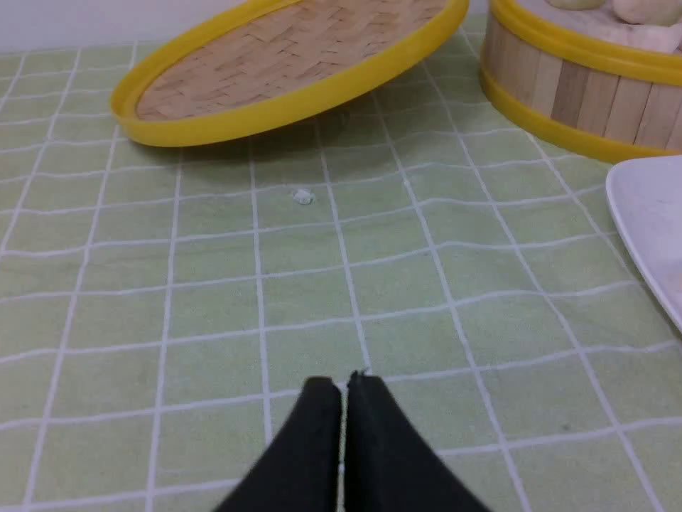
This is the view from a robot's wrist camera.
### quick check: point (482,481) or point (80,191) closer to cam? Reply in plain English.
Pretty sure it's point (482,481).

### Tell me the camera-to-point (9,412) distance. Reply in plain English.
285 mm.

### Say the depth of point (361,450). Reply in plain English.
Estimated at 92 mm.

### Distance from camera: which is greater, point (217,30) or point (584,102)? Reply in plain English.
Point (217,30) is further away.

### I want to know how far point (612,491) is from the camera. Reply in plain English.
I'd say 250 mm.

